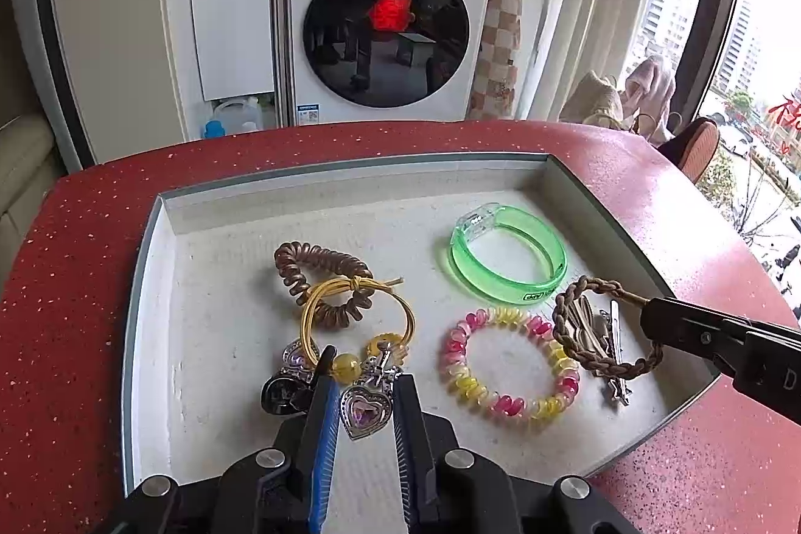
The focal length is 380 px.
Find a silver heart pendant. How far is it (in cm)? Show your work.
Position in the image: (364, 408)
Edge pixels: (357, 384), (374, 433)
Apparent size = √((374 - 357)² + (433 - 384)²) = 52 px
Real size ≈ 1.8 cm
Distance from the camera = focal length · real size / apparent size = 380 · 1.8 / 52 = 13.2 cm
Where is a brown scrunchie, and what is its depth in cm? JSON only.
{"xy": [290, 254], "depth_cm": 19.3}
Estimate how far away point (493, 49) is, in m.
1.04
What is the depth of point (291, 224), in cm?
23.7
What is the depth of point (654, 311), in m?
0.13
